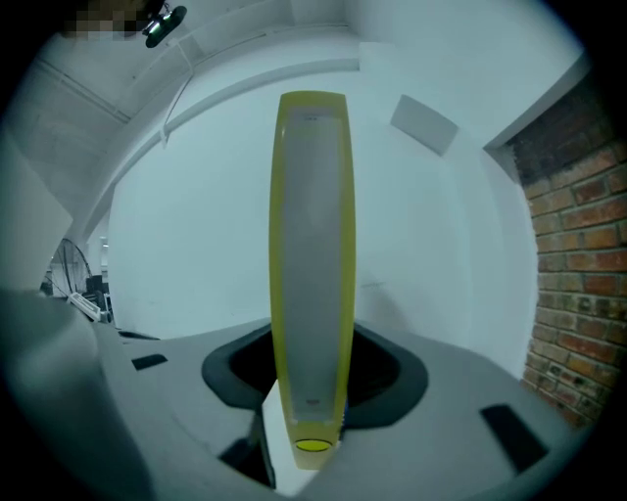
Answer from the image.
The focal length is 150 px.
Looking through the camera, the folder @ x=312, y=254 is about 6.6 cm away.
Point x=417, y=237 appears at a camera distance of 39.7 cm.
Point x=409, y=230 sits 40.1 cm from the camera.
